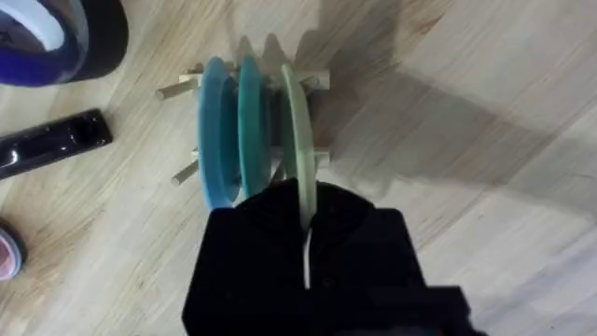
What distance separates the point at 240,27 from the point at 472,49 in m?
0.186

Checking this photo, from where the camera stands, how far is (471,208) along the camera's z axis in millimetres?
308

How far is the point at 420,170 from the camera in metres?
0.302

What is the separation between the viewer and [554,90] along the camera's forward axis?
0.267m

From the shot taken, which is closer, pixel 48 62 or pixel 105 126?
pixel 48 62

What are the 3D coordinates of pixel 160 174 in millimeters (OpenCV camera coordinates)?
(-140, 11, 339)

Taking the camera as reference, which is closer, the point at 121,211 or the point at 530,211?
the point at 530,211

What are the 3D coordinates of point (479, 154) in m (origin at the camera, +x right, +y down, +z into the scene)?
(0.151, -0.007, 0.291)

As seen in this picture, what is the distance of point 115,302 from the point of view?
40.5cm

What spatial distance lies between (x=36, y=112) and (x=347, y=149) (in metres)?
0.303

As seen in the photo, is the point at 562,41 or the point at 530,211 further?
the point at 530,211

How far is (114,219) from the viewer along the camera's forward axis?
0.364 meters

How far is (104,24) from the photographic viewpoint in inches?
10.44

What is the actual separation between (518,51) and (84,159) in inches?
15.86

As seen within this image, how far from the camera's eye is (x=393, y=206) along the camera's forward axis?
0.318 meters

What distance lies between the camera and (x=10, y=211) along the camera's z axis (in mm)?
379

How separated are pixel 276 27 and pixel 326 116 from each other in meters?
0.084

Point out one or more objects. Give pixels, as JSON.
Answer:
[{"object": "pale cream-yellow round plate", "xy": [298, 126]}]
